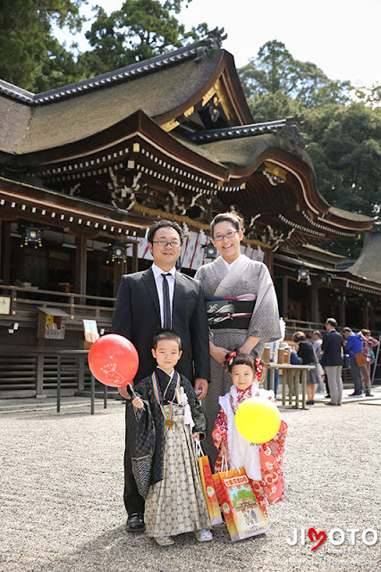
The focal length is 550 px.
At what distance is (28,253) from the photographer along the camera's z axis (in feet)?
40.7

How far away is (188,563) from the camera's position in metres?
2.32

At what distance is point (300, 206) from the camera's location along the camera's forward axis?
1509 centimetres

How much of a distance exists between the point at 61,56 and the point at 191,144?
12963 millimetres

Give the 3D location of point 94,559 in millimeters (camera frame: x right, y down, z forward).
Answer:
(-414, 1178, 2365)

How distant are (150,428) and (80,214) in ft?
25.3

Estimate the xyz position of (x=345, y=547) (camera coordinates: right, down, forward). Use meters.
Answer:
(0.72, 1.22, 2.55)

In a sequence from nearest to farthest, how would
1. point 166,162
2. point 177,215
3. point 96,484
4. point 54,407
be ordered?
point 96,484
point 54,407
point 166,162
point 177,215

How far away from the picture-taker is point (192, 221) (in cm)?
1361

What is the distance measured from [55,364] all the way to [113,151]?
14.0ft

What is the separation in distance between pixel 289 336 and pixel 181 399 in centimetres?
1439

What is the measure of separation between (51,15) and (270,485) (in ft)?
77.1

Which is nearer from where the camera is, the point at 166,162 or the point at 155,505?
the point at 155,505

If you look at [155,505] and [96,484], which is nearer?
[155,505]

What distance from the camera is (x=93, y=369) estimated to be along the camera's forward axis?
2.67 m

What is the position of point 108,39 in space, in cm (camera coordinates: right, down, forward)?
(-405, -1218, 2712)

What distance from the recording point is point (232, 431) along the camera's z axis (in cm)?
296

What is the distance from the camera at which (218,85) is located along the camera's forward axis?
567 inches

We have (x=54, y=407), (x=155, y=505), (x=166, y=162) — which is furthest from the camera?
(x=166, y=162)

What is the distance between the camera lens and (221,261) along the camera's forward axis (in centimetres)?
334

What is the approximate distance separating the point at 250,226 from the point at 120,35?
17033 mm

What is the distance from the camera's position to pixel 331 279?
1950 cm

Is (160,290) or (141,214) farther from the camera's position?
(141,214)
